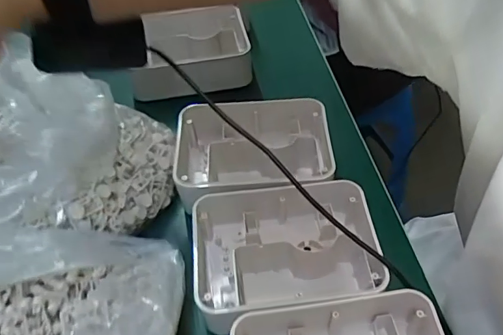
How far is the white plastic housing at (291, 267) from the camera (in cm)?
32.0
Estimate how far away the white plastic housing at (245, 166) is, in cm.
37.2
